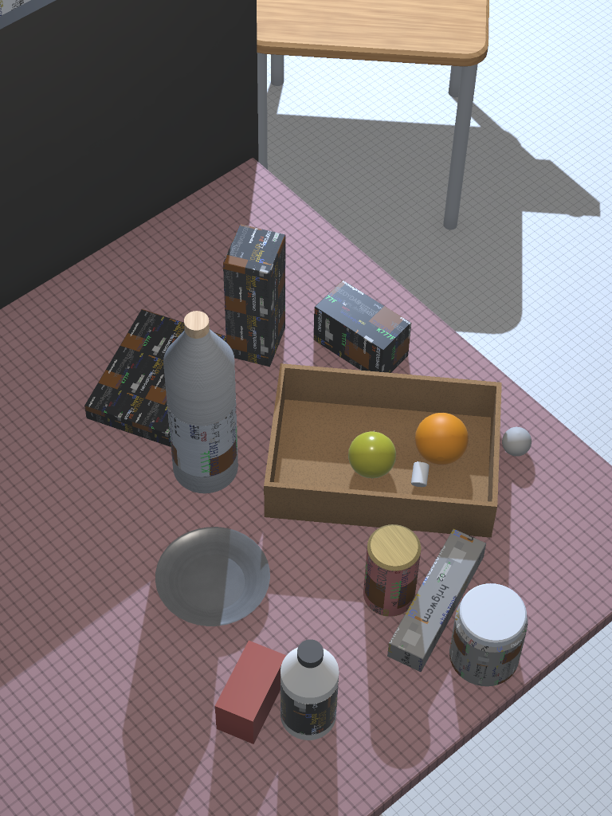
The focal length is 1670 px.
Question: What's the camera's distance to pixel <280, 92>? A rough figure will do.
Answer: ~3.5 m

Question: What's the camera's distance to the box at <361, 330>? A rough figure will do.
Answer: ~2.3 m

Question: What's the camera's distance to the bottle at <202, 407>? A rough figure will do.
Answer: ~2.1 m

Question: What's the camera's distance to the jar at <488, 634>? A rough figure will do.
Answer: ~2.0 m

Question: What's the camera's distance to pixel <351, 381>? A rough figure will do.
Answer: ~2.3 m

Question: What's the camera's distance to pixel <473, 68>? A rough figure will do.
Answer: ~3.0 m

